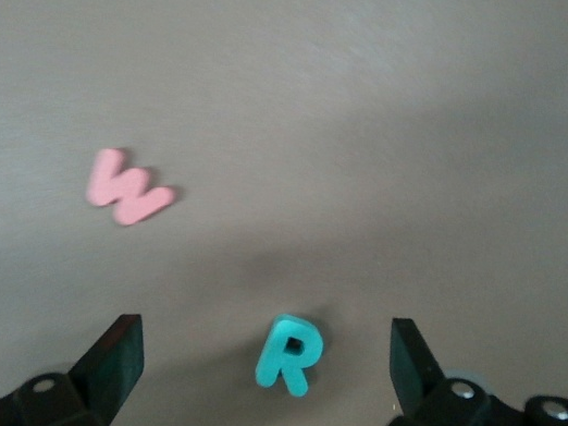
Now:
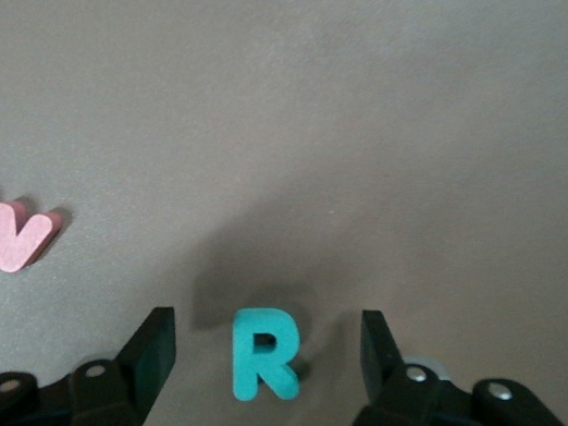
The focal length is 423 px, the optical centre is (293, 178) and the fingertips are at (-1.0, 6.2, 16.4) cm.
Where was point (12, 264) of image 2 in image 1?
[127, 218]
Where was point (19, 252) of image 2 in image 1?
[135, 210]
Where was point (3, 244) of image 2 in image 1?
[125, 200]
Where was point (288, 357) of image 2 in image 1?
[309, 362]
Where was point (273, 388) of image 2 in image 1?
[289, 385]
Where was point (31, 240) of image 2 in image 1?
[148, 204]
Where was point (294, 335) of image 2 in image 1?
[319, 346]
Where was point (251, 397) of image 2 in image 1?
[270, 385]
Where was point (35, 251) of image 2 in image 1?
[148, 214]
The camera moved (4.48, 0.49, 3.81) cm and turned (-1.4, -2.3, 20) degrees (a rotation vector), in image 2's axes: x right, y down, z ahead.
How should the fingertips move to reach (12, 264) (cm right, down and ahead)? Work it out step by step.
In image 1: (127, 218)
Lens distortion: small
Corrected for the turn = (127, 218) rotated by (1.4, 2.3, -20) degrees = (168, 258)
Parallax in x = 168 - 12 = 156 px
Pixels from centre = 168 - 293 = -125 px
Depth = (focal length * move right - pixels from centre * move ahead) / parallax = (423 * 4.48 - (-125) * 3.81) / 156 = (1895.04 - (-476.25)) / 156 = 2371.29 / 156 = 15.2 cm
Right of the camera = (x - centre x) * depth / focal length = (12 - 293) * 15.2 / 423 = -10.1 cm
Down from the camera = (y - centre y) * depth / focal length = (264 - 178) * 15.2 / 423 = 3.1 cm
Offset = (right, down, depth) - fingertips = (-10.1, 3.1, 15.2) - (-1.0, 6.2, 16.4) = (-9.1, -3.1, -1.2) cm
Between the fingers? no
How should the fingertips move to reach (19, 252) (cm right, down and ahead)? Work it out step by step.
In image 1: (135, 210)
Lens distortion: small
Corrected for the turn = (135, 210) rotated by (1.4, 2.3, -20) degrees = (172, 248)
Parallax in x = 172 - 19 = 153 px
Pixels from centre = 172 - 293 = -121 px
Depth = (focal length * move right - pixels from centre * move ahead) / parallax = (423 * 4.48 - (-121) * 3.81) / 153 = (1895.04 - (-461.01)) / 153 = 2356.05 / 153 = 15.4 cm
Right of the camera = (x - centre x) * depth / focal length = (19 - 293) * 15.4 / 423 = -10.0 cm
Down from the camera = (y - centre y) * depth / focal length = (252 - 178) * 15.4 / 423 = 2.7 cm
Offset = (right, down, depth) - fingertips = (-10.0, 2.7, 15.4) - (-1.0, 6.2, 16.4) = (-9.0, -3.5, -1.0) cm
Between the fingers? no
